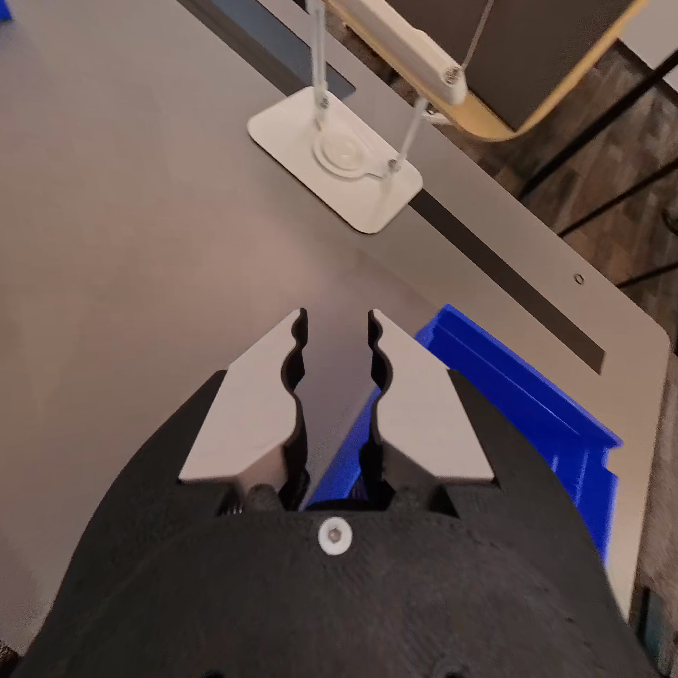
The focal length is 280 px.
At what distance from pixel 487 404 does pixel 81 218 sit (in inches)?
15.44

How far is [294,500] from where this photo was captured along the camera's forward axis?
0.266 m

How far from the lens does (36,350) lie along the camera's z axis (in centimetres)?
24.6

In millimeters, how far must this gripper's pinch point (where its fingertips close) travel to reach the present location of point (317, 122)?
394

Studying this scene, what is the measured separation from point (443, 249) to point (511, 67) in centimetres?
20.7

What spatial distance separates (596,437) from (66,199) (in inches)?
22.64

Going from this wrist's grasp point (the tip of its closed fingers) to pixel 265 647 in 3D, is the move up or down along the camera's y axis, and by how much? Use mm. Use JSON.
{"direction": "down", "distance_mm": 56}

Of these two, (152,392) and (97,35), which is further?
(97,35)

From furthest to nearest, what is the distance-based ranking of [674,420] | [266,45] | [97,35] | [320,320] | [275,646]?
[674,420]
[266,45]
[97,35]
[320,320]
[275,646]

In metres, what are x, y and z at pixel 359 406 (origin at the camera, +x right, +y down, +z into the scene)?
(0.022, 0.074, 0.311)

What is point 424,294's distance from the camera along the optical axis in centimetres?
38.3

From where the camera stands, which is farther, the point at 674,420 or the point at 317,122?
the point at 674,420

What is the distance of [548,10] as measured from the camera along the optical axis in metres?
0.218

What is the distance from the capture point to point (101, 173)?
0.306 meters

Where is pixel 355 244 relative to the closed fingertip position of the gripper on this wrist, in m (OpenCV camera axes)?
(0.022, -0.110, 0.222)

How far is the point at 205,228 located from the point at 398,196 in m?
0.270

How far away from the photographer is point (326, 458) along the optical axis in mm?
286

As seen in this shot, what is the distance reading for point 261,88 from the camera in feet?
1.337

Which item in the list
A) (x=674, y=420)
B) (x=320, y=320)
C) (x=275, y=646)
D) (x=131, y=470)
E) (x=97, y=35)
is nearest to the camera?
(x=275, y=646)

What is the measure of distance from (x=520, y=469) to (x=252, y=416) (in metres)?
0.066

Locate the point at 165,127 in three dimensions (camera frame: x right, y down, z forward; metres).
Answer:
(-0.211, -0.256, 0.345)

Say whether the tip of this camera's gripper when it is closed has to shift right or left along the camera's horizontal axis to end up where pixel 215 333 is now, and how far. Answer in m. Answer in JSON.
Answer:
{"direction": "left", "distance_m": 0.127}

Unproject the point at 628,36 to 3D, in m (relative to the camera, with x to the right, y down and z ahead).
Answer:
(2.746, -2.867, 2.696)

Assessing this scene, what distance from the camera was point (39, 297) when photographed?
0.845 feet

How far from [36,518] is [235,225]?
313 millimetres

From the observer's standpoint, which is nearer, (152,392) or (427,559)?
(427,559)

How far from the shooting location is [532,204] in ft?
5.534
